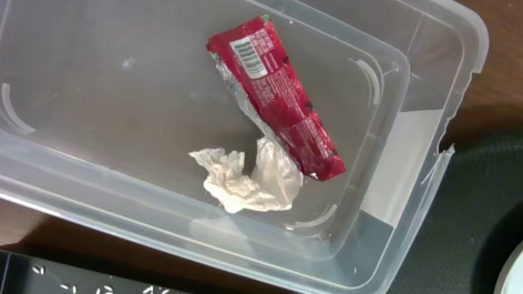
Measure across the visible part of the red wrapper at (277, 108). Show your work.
True size ≈ 12.6 cm
Edge pixels: (236, 28), (312, 176)
Apparent size = √((312 − 236)² + (176 − 28)²) = 166 px
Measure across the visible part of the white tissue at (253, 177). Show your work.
True size ≈ 7.4 cm
Edge pixels: (204, 187), (297, 169)
Apparent size = √((297 − 204)² + (187 − 169)²) = 95 px
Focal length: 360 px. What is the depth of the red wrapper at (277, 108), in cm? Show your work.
Distance = focal length × true size / apparent size = 360 × 12.6 / 166 = 27.3 cm
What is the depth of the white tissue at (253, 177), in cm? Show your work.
Distance = focal length × true size / apparent size = 360 × 7.4 / 95 = 28.0 cm
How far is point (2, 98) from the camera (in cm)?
27.0
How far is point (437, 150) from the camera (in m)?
0.22
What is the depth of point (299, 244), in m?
0.31
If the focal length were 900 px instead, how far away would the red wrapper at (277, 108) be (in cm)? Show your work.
Distance = focal length × true size / apparent size = 900 × 12.6 / 166 = 68.3 cm
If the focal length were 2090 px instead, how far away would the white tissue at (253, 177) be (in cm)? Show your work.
Distance = focal length × true size / apparent size = 2090 × 7.4 / 95 = 162.8 cm
